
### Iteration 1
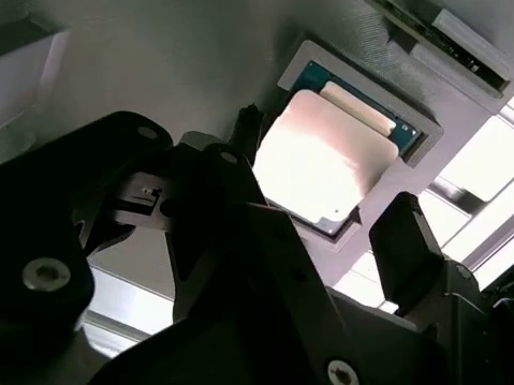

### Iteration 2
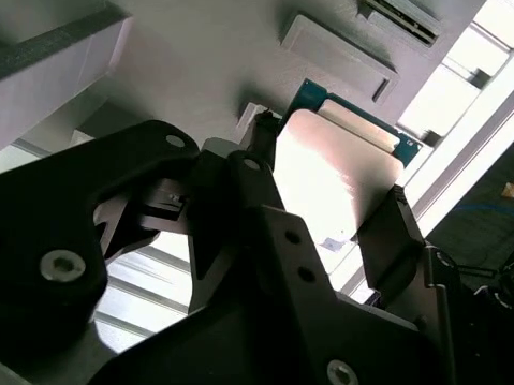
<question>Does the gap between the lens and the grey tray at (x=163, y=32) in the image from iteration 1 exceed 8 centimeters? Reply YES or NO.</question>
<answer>YES</answer>
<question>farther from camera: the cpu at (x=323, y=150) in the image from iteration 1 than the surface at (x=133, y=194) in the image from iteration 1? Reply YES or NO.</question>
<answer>YES</answer>
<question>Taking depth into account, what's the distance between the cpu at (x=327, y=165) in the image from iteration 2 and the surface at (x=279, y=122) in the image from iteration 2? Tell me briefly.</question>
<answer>Estimated: 2.2 centimeters.</answer>
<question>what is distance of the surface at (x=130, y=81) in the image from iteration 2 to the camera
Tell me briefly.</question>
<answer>Somewhere near 22.4 centimeters.</answer>
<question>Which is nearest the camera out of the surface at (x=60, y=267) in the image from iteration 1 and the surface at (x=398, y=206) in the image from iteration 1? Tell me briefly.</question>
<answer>The surface at (x=60, y=267) in the image from iteration 1, it seems.</answer>
